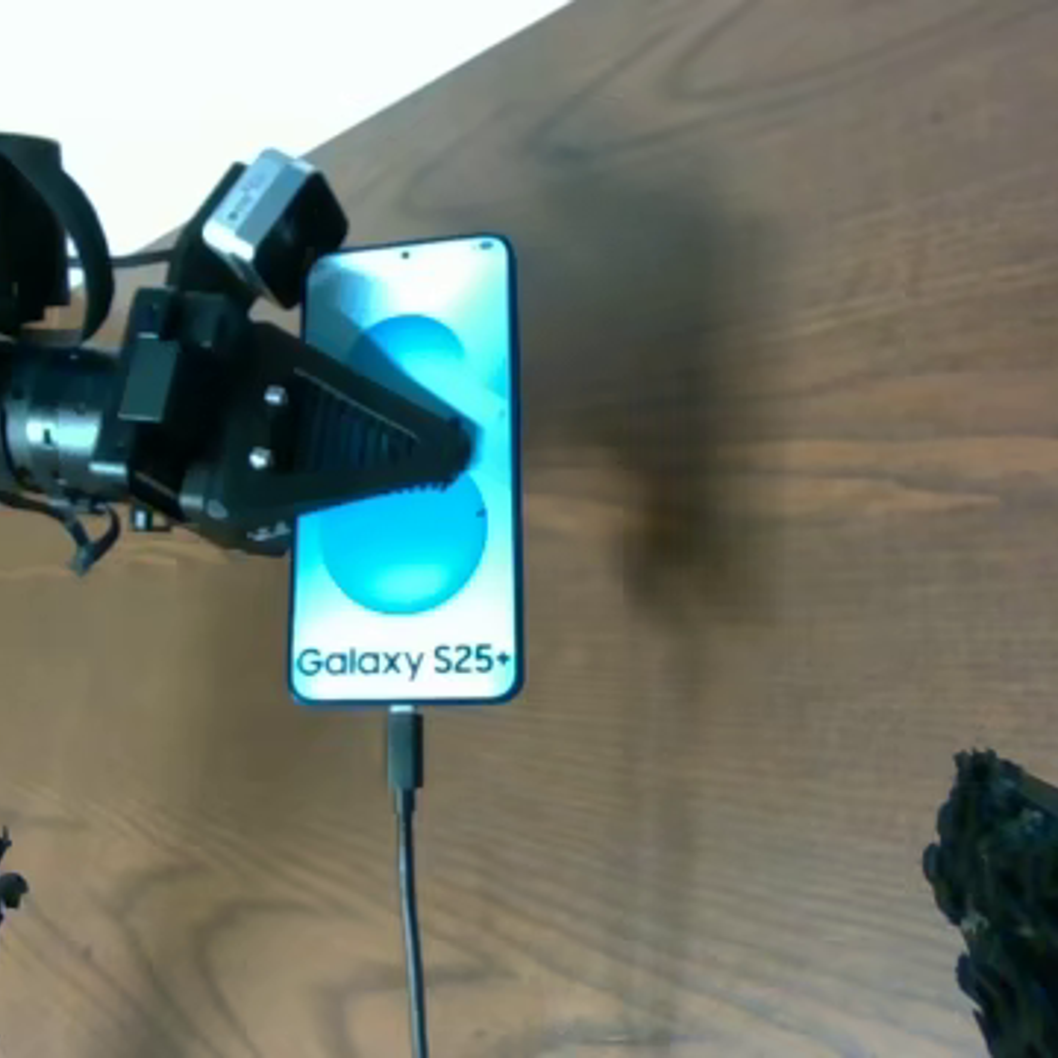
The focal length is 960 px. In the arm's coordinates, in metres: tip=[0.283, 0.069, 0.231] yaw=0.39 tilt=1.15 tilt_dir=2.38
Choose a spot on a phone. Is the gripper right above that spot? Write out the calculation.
Phone: at (407, 559)
Where the gripper would land: (1052, 1030)
Gap right in the image ≈ -0.111 m
Gap up in the image ≈ 0.127 m
Image right, in the arm's axes = (cos(yaw), sin(yaw)) = (cos(0.39), sin(0.39)) = (0.925, 0.380)
Image up, in the arm's axes = (-sin(yaw), cos(yaw)) = (-0.380, 0.925)
Move = gap right * image right + gap up * image up = -0.111 * (0.925, 0.380) + 0.127 * (-0.380, 0.925) = (-0.151, 0.075) m
Target = tip + move = (0.283, 0.069) + (-0.151, 0.075) = (0.132, 0.144) m
Length of the move = sqrt((-0.151)^2 + 0.075^2) = 0.169 m
Lined up (within 0.02 m)? 0.169 >= 0.02, so no
